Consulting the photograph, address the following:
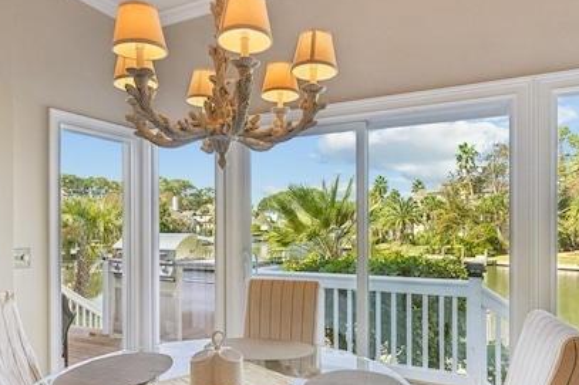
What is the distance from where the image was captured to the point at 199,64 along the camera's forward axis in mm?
3602

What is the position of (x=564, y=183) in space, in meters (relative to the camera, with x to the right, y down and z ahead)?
(1.49, -0.04, 2.51)

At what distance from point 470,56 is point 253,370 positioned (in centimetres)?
214

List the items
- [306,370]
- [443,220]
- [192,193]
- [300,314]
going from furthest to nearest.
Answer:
[192,193]
[443,220]
[300,314]
[306,370]

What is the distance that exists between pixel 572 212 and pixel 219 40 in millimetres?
2072

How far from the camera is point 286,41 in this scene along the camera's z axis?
3256 mm

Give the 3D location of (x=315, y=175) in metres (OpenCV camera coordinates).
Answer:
(0.18, -0.11, 3.22)

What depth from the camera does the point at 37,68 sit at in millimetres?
2978

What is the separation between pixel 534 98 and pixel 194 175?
2484 millimetres

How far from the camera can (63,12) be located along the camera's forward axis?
321 cm

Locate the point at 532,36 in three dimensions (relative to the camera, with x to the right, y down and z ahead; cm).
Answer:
(132, -85, 257)

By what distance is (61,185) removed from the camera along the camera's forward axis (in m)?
3.19

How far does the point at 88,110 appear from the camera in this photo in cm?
334

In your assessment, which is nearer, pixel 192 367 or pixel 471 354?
pixel 192 367

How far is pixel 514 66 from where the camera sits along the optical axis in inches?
102

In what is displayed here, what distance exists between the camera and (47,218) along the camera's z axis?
2.95m

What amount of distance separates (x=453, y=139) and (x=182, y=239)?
2245 millimetres

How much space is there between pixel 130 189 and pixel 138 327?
3.82 ft

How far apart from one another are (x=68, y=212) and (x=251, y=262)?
1.40 metres

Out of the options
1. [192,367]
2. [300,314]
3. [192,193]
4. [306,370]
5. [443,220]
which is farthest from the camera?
[192,193]

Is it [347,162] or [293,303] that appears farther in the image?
[347,162]

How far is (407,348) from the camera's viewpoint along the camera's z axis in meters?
3.39
